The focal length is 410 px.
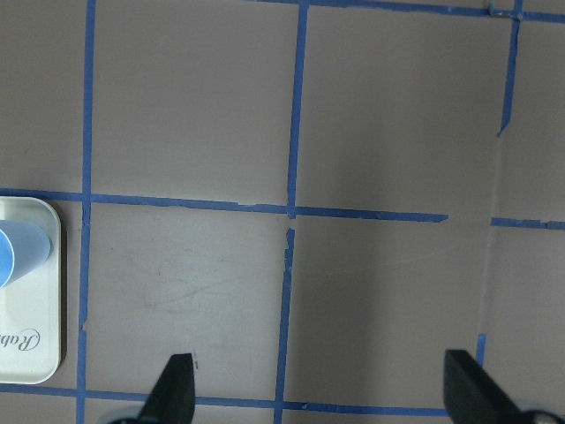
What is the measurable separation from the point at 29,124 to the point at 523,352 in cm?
65.1

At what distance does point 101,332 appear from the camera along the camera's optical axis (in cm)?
49.5

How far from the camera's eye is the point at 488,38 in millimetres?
472

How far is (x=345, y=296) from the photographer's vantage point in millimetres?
494

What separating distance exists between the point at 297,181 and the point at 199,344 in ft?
0.755

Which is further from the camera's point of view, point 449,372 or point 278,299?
point 278,299

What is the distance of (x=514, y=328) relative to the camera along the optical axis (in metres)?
0.499

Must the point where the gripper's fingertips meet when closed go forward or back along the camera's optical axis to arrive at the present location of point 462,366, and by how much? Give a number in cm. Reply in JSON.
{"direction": "back", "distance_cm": 2.8}

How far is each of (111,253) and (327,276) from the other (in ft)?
0.849

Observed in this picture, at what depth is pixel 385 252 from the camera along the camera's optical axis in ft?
1.610

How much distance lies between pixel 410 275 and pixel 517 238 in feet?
0.447

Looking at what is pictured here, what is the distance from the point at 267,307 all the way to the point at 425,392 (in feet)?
0.729

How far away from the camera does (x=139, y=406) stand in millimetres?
502

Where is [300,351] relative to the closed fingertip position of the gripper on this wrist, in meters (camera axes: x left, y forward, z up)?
(-0.007, 0.339, -0.110)

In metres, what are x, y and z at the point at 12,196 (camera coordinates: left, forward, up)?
(0.319, 0.478, 0.020)

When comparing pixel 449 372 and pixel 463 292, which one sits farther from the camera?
pixel 463 292

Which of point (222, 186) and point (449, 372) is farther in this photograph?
point (222, 186)

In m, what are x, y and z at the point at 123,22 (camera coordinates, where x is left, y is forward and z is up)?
(0.185, 0.467, 0.219)

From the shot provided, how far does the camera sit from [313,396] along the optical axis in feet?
1.651

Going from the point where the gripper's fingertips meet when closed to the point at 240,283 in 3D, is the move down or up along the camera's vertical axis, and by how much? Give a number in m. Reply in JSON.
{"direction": "down", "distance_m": 0.026}

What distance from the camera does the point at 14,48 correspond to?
1.536ft

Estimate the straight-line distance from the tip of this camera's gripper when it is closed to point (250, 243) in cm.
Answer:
33.3

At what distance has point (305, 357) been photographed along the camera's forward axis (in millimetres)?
500

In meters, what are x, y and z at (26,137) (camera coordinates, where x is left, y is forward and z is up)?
(0.301, 0.476, 0.089)

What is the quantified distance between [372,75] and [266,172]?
166mm
